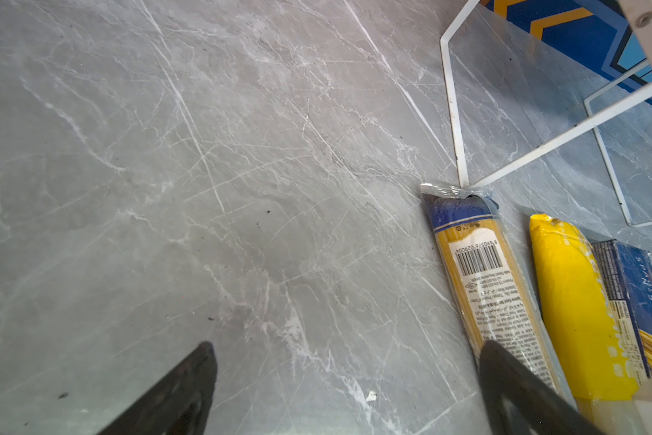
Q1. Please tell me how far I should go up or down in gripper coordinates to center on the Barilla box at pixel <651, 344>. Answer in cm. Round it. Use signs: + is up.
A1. -13

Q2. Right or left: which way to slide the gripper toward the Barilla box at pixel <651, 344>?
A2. right

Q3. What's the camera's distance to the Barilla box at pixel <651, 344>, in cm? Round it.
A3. 25

